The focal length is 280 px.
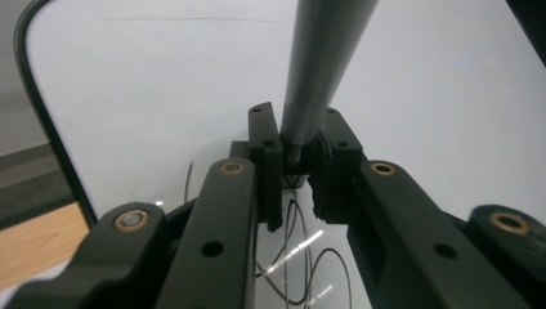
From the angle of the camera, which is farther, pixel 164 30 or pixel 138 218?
pixel 164 30

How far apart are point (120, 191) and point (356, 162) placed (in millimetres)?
84

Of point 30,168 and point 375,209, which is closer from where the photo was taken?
point 375,209

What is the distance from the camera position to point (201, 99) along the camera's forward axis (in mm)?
122

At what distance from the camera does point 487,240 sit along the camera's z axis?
59 mm

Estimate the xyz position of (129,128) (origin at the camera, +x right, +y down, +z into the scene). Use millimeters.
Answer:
(-56, -10, 108)

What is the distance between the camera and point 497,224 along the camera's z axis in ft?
0.201

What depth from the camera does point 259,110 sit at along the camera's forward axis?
0.123 m

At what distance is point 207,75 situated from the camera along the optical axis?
0.125 m

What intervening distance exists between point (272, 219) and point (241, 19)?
10.1 centimetres

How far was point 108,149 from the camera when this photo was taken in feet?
0.338

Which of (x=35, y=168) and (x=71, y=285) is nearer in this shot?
(x=71, y=285)

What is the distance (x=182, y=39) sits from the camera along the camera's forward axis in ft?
0.405

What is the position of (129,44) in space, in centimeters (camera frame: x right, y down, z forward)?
(-5.9, -4.5, 11.3)

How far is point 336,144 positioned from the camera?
87 mm

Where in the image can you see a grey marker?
(322, 63)

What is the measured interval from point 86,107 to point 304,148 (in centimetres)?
8.1

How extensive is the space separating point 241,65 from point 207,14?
0.092 feet
